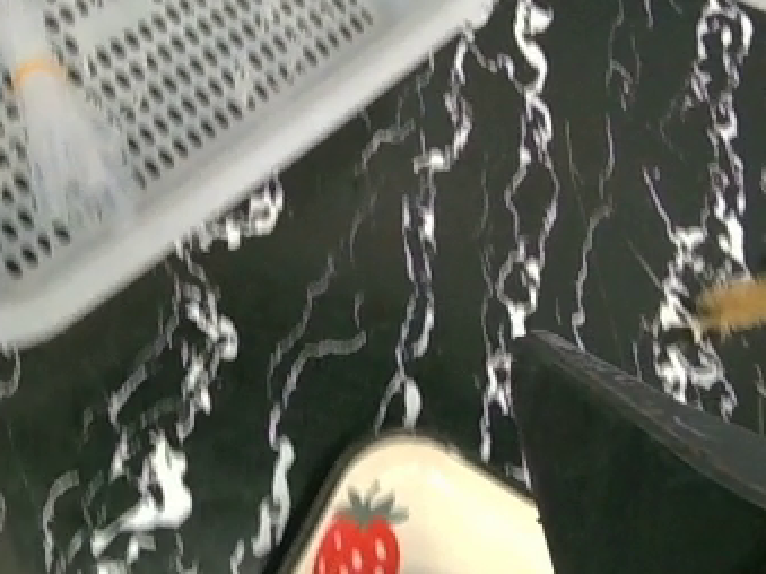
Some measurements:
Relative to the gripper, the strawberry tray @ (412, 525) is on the right.
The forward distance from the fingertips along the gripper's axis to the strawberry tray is 8.6 cm.
